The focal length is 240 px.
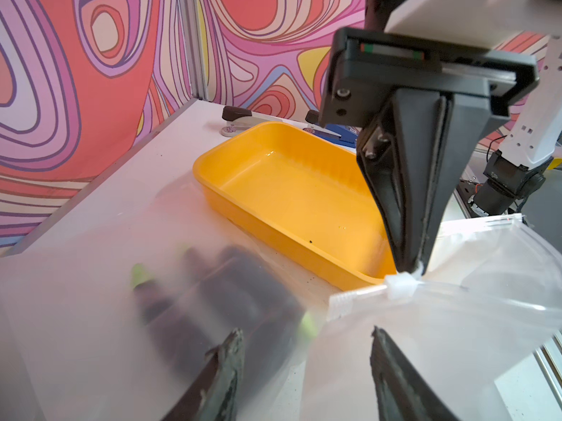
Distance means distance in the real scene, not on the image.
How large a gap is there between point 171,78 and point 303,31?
35.5 centimetres

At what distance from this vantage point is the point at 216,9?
24.26 inches

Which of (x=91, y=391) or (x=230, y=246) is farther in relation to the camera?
(x=230, y=246)

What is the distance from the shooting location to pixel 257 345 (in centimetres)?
28.5

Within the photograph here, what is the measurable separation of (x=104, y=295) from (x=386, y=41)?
373mm

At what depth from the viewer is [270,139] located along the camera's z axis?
0.52 meters

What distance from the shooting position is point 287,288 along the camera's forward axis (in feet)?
1.09

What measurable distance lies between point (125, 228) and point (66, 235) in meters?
0.07

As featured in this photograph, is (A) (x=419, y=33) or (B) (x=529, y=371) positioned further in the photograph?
(B) (x=529, y=371)

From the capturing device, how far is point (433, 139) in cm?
10.9

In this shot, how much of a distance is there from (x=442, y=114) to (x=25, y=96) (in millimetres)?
498

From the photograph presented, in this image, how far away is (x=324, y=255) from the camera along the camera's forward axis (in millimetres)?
309

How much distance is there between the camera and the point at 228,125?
0.61m

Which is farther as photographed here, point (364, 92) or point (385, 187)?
point (385, 187)

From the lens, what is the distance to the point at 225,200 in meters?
0.37

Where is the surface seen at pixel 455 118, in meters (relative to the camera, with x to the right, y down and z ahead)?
(0.084, -0.041, 0.105)

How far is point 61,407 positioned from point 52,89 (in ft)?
1.28

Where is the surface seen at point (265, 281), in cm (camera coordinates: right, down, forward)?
(-2.0, 9.3, 33.9)

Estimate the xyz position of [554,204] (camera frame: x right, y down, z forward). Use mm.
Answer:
(693, -14, 532)

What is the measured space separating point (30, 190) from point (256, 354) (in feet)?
1.28

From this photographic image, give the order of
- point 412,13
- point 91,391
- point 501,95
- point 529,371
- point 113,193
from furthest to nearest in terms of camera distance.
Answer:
1. point 113,193
2. point 529,371
3. point 91,391
4. point 501,95
5. point 412,13

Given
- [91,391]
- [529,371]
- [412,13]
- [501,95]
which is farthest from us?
[529,371]

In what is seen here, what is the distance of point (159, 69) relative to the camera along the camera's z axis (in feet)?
1.94
